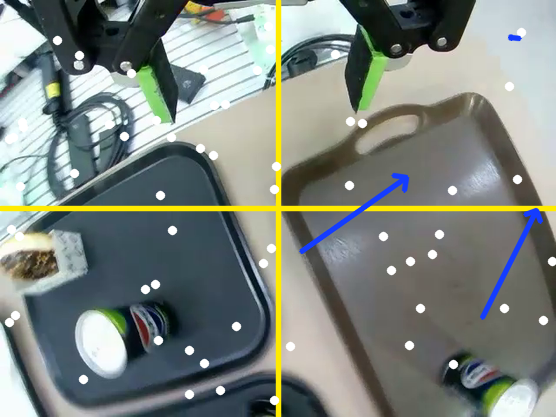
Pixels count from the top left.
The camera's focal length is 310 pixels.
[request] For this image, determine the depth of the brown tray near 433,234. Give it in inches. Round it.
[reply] 12 in.
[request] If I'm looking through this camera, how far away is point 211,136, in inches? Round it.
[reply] 14 in.
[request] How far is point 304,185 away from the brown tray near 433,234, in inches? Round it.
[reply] 6 in.
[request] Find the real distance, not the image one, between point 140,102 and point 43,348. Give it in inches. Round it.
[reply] 19 in.
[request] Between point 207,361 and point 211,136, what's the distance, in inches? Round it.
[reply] 10 in.
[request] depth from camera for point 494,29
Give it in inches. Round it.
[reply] 14 in.
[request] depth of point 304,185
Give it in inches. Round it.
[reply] 13 in.
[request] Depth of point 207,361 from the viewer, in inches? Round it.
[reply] 12 in.
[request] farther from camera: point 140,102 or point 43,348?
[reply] Point 140,102.
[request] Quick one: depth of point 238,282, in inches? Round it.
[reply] 13 in.
